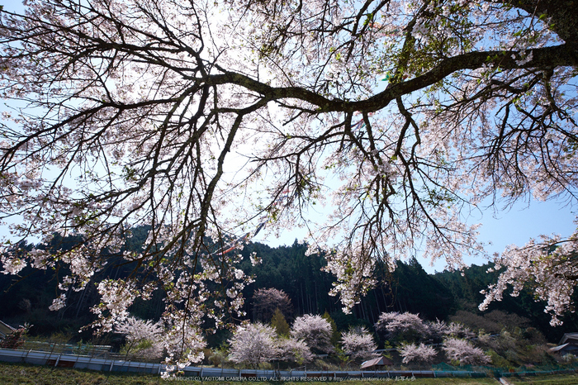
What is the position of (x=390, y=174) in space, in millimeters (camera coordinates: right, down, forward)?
(1211, -211, 2979)

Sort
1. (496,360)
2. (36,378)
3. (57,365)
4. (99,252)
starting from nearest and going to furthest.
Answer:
(99,252) < (36,378) < (57,365) < (496,360)

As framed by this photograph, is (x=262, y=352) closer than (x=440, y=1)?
No

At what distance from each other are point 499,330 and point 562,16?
36623mm

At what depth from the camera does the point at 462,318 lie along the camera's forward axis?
94.0 feet

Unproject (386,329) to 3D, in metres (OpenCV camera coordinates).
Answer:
(11.76, 16.57, 30.41)

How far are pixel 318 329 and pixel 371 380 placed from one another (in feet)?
27.4

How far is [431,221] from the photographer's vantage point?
4.41m

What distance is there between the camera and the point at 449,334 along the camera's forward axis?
83.6ft

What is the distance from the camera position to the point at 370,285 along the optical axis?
15.7 ft

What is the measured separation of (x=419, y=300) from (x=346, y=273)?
3689cm

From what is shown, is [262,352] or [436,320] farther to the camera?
[436,320]

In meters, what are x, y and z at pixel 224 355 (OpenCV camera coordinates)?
(-5.03, 12.66, 19.47)

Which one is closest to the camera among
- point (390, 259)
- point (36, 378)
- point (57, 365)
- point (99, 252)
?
point (99, 252)

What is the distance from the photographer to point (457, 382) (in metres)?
14.8

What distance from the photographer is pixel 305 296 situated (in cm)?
4069

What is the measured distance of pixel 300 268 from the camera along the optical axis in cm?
3975

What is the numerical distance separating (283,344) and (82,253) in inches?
762

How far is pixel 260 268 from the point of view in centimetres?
4022

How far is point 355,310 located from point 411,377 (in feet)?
74.2

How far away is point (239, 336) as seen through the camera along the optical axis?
1709cm

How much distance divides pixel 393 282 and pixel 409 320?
27599mm
